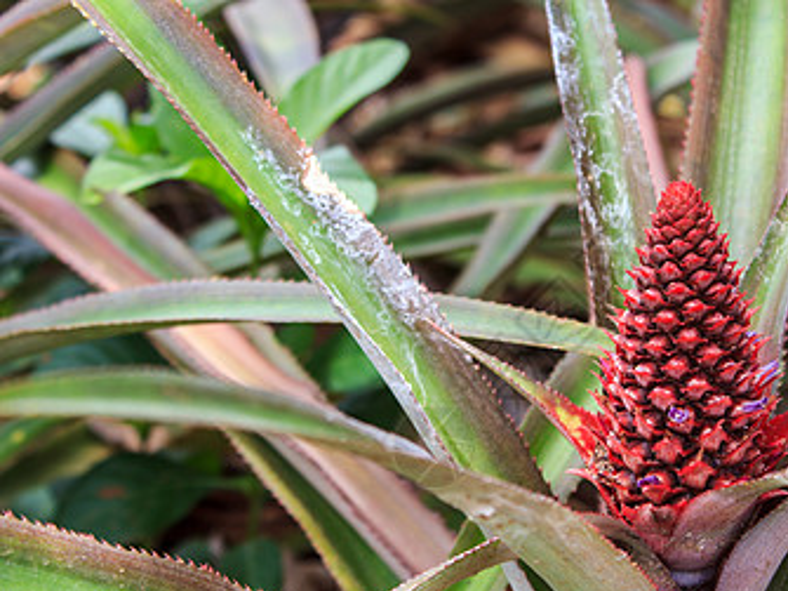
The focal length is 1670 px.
### Note to self: check how much farther the spot at [158, 408] is from the camera than the red pineapple fruit at [680, 399].
[1] 0.149 m
[2] 0.281 m
1

### Farther one, the spot at [784, 67] or the spot at [659, 521]?
[1] the spot at [659, 521]
[2] the spot at [784, 67]
2

### What is the depth value of the spot at [671, 279]?
[1] 0.483 m
[2] 0.324 m
1

### Calculate the distance from the spot at [784, 67] to the spot at [158, 408].
[1] 0.268 m
[2] 1.956 m
[3] 0.519 m
[4] 1.008 m
1

### For the log: distance between the red pineapple fruit at [680, 399] and the spot at [671, 279]?
[1] 0.024 m
[2] 0.036 m
[3] 0.055 m
2

